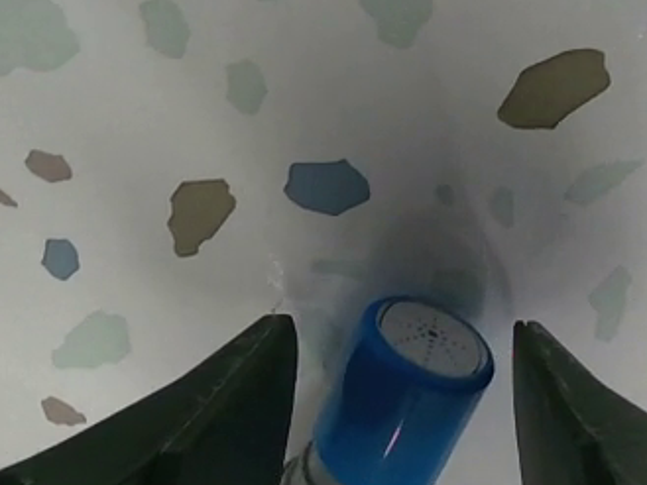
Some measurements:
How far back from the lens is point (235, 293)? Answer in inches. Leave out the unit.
6.4
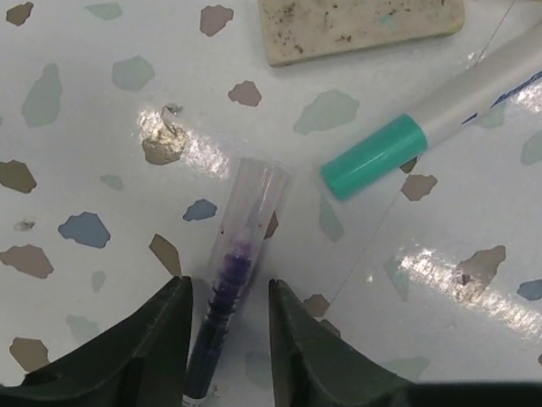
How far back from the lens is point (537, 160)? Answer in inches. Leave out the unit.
5.4
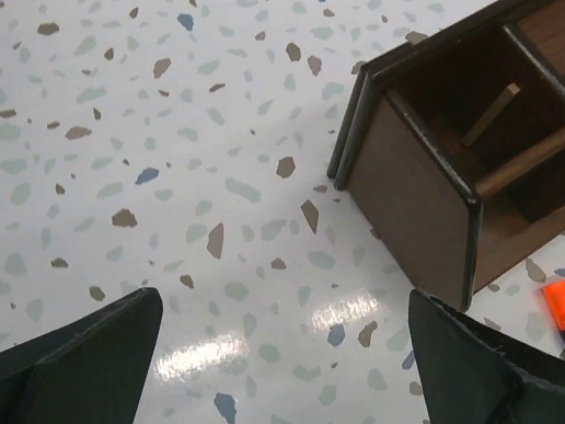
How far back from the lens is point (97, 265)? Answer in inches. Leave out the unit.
12.6
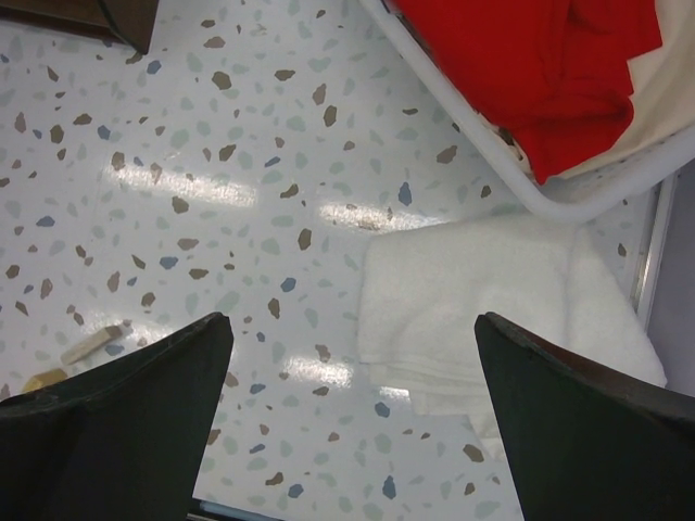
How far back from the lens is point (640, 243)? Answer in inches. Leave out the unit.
15.4
